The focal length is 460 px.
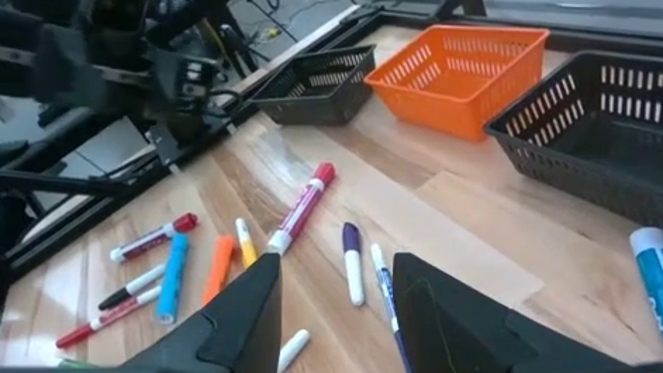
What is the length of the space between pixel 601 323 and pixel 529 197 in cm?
11.5

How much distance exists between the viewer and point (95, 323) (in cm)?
47.1

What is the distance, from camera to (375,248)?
385mm

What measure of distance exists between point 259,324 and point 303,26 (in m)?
3.729

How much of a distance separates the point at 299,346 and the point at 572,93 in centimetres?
29.8

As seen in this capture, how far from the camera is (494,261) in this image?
1.103 ft

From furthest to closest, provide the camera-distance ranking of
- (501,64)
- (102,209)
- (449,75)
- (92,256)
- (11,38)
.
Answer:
(102,209) → (92,256) → (449,75) → (501,64) → (11,38)

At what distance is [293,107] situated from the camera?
592 mm

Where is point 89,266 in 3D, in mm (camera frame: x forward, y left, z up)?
(583, 323, -107)

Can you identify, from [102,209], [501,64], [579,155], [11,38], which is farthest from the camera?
[102,209]

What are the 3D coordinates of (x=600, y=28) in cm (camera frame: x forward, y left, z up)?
(46.6, -25.9, 15.3)

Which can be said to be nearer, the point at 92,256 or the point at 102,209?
the point at 92,256

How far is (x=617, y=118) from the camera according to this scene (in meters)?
0.385

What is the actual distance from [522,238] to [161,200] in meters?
0.484

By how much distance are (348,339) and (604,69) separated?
289 millimetres

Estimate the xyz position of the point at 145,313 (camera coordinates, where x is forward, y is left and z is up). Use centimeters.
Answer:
(46.0, 19.3, -13.2)

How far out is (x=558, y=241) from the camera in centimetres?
32.8

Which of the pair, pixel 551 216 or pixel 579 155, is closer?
pixel 551 216

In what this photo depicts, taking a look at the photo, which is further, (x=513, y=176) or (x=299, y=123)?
(x=299, y=123)

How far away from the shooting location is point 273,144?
2.029ft

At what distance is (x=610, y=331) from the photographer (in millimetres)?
270

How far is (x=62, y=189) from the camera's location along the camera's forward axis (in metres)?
0.631

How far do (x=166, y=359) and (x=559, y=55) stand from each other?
52.6 centimetres
